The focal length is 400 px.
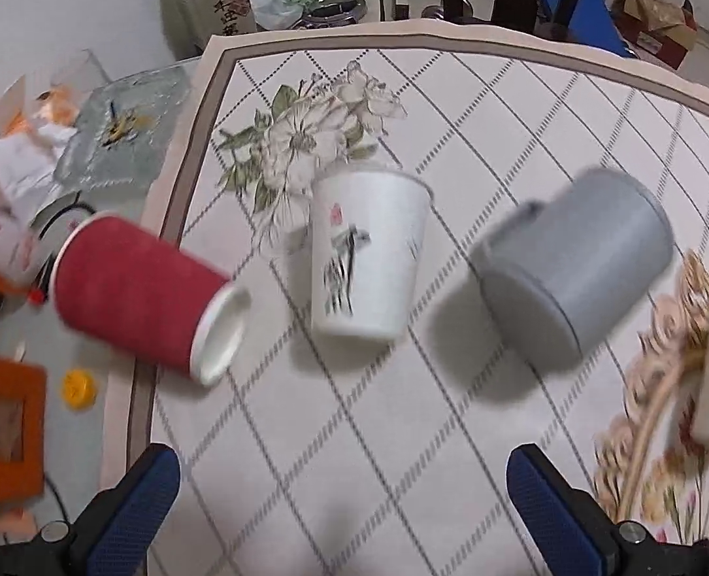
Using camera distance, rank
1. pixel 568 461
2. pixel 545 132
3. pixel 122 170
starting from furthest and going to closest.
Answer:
pixel 122 170
pixel 545 132
pixel 568 461

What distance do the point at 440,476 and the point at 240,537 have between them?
0.133 metres

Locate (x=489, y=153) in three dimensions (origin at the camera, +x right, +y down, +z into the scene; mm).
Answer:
(103, -104, 283)

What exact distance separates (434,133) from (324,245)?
0.152 meters

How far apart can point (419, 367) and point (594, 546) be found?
17.7 centimetres

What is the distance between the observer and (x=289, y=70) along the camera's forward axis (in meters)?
0.332

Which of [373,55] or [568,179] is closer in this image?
[568,179]

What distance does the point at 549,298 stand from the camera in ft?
0.554

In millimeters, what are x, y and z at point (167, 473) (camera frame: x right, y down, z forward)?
(-55, 53, 99)

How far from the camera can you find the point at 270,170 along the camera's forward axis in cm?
29.5

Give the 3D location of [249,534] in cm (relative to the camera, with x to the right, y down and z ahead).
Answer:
(-6.6, 15.4, 21.2)

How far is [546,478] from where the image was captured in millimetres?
91

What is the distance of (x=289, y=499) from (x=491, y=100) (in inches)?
13.33

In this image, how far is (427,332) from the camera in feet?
0.803

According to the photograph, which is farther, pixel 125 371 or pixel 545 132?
pixel 545 132

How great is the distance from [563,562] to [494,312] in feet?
0.546

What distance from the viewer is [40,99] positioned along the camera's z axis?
1.002 ft

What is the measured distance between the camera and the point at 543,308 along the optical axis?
6.75 inches

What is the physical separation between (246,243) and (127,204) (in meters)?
0.131

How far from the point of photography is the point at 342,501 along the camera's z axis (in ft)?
0.708

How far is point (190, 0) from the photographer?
575mm

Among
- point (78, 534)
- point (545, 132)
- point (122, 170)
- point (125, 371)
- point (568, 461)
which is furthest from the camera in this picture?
point (122, 170)

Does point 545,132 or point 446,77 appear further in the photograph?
point 446,77
